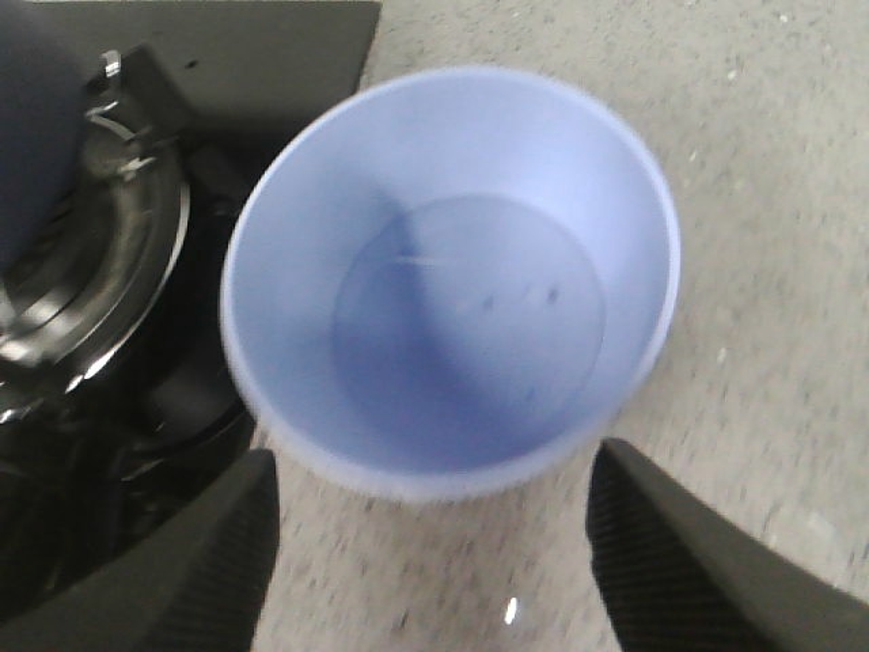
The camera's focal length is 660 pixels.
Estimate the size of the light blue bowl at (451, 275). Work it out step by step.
Physical size ~ 15.2 cm
Edge pixels: (286, 444), (614, 116)
Apparent size = sqrt((614 - 286)**2 + (444 - 116)**2) = 464 px
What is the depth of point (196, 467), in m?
0.279
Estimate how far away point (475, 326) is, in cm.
27.2
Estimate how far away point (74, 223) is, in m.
0.302
